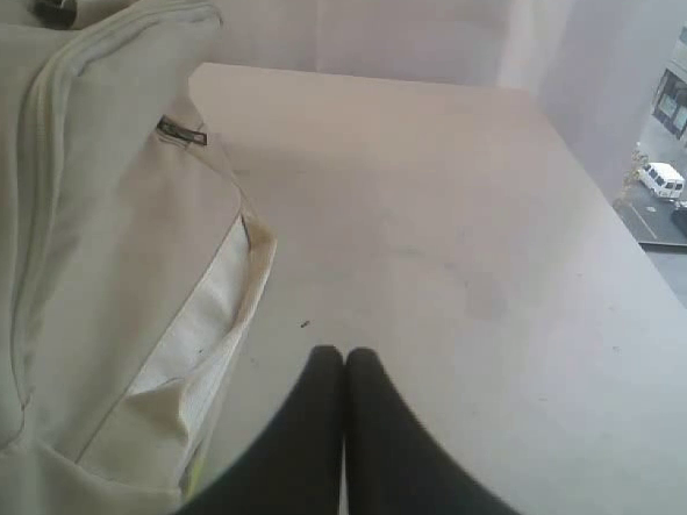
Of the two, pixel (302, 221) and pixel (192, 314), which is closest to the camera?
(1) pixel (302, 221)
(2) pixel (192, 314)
2
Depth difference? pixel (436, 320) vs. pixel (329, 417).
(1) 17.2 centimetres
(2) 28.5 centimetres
2
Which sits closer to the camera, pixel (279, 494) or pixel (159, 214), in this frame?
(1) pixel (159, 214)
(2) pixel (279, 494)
2
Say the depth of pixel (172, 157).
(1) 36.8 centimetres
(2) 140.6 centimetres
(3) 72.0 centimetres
1
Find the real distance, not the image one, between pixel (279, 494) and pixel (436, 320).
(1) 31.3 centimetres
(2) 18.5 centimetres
1
